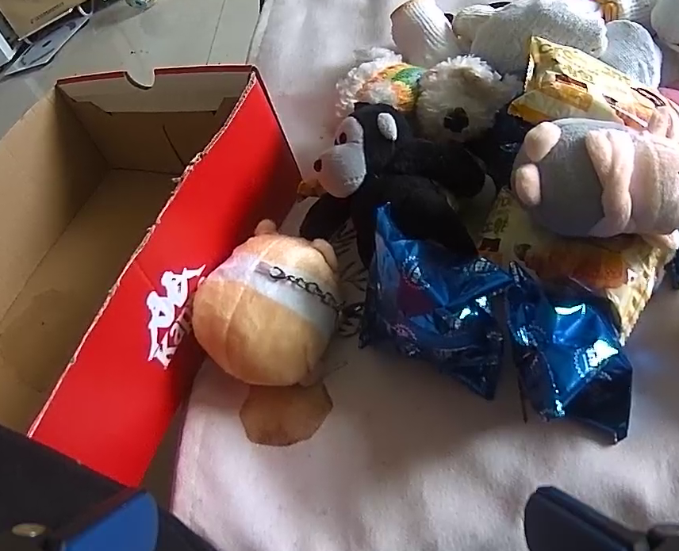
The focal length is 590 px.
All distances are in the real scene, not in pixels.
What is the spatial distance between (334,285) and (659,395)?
199mm

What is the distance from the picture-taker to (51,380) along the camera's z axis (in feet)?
1.351

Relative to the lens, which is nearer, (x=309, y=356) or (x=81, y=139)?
(x=309, y=356)

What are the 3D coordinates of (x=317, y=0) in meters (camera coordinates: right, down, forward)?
(-0.024, -0.302, 0.597)

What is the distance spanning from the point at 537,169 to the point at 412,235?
0.264 feet

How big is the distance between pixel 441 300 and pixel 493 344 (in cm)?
4.3

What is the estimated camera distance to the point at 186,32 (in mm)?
1362

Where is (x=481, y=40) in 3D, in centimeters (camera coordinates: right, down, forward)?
(9.5, -16.4, 37.5)

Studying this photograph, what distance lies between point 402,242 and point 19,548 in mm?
248

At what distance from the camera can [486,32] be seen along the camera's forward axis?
1.220 feet

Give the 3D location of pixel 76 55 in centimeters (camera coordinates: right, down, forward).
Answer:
(-76.5, -67.1, 153.9)

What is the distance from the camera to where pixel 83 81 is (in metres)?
0.461

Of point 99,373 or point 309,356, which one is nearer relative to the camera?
point 99,373

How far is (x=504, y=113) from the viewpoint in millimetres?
359

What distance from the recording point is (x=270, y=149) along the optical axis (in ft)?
1.330

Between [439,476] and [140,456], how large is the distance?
0.602ft

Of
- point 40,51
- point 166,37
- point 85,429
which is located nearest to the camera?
point 85,429

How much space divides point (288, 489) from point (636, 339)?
0.721ft

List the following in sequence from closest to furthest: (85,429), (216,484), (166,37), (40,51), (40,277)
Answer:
1. (85,429)
2. (216,484)
3. (40,277)
4. (166,37)
5. (40,51)

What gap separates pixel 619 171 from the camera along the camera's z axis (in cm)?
25.3

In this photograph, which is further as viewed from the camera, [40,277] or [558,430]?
[40,277]

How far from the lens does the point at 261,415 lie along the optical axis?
355 millimetres

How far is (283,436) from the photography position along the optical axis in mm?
342
